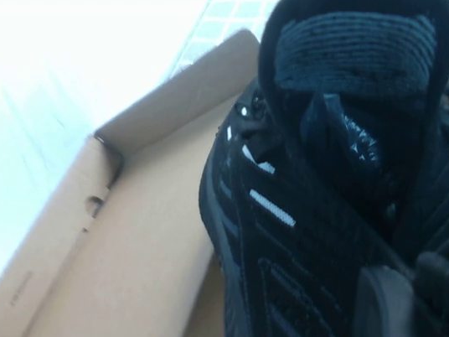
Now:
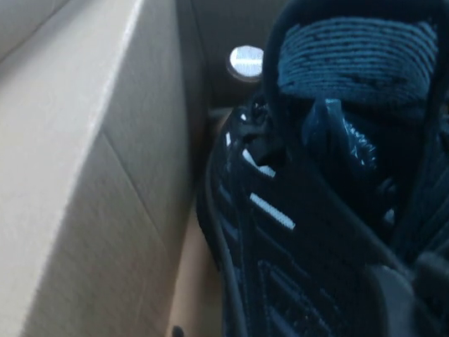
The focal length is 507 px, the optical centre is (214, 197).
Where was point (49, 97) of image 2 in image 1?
[186, 188]
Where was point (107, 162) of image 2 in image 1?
hidden
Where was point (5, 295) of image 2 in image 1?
[166, 322]
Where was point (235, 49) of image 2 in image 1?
hidden
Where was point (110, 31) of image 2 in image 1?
hidden
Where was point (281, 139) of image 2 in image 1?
moved
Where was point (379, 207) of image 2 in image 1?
moved
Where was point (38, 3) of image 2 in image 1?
[176, 113]
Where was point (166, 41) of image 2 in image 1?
hidden
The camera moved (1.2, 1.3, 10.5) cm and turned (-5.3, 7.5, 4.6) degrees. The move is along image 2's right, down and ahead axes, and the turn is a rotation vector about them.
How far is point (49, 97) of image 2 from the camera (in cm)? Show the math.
Same point in image 1: (186, 188)
Lens distortion: small
With the camera's turn undone = (186, 188) rotated by (5.3, -7.5, -4.6) degrees = (116, 145)
Shift in x = 116 - 49 = 67 px
Pixels from centre = 116 - 214 = -98 px
Depth = (focal length * move right - pixels from centre * move ahead) / shift = (507 * 1.2 - (-98) * 10.5) / 67 = (608.4 - (-1029)) / 67 = 1637.4 / 67 = 24.4 cm
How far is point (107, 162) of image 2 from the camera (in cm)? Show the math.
Same point in image 1: hidden, so can't triangulate
Depth ~ 20.2 cm
